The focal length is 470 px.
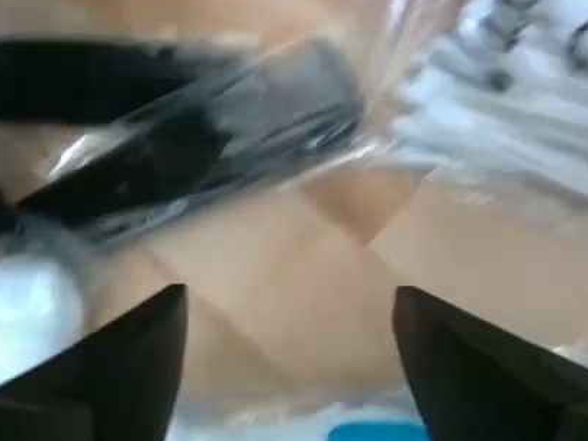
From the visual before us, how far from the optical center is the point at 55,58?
0.152 metres

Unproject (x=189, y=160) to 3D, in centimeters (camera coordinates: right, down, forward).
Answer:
(-3.2, -1.8, 14.2)

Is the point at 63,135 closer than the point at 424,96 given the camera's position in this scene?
No

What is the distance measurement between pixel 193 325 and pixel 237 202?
0.131 ft

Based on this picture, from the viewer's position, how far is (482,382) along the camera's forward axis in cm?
7.5

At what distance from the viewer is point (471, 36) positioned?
120 mm

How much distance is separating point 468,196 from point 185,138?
8.1 centimetres

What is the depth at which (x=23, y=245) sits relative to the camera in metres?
0.156

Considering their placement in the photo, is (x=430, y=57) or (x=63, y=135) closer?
(x=430, y=57)

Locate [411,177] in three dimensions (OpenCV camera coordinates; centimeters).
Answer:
(3.1, -1.1, 12.7)

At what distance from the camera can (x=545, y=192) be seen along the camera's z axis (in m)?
0.120

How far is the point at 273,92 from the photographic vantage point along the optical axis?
0.136 metres

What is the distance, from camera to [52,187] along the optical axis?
15.3 centimetres

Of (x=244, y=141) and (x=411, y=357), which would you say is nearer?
(x=411, y=357)

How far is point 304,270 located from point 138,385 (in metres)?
0.070

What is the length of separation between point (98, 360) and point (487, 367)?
0.058 metres

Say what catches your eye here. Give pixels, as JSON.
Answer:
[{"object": "clear-wrapped blue toothbrush", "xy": [370, 437]}]

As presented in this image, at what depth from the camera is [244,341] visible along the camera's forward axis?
0.138 meters
